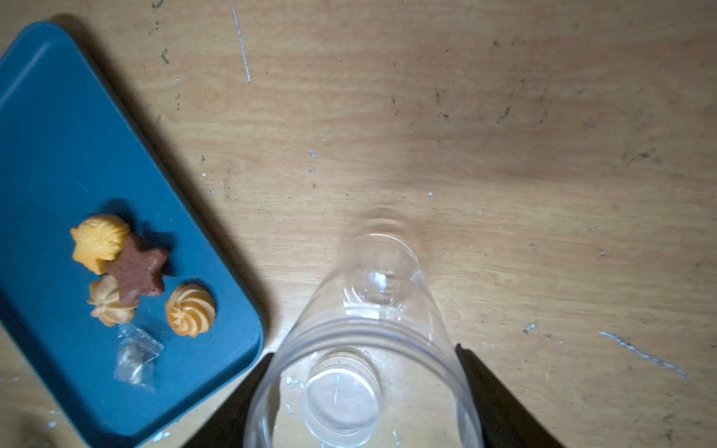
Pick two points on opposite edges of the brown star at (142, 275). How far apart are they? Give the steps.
True size ≈ 4.9 cm
Edges: (125, 237), (152, 296)
Apparent size = √((152 − 125)² + (296 − 237)²) = 65 px
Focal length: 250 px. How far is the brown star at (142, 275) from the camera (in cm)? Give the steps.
Distance from the camera = focal length × true size / apparent size = 250 × 4.9 / 65 = 18.8 cm
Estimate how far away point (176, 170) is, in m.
0.204
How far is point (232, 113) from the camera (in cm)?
19.4
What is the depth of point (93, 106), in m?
0.207
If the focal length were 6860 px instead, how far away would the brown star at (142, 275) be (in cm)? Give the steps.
Distance from the camera = focal length × true size / apparent size = 6860 × 4.9 / 65 = 517.1 cm
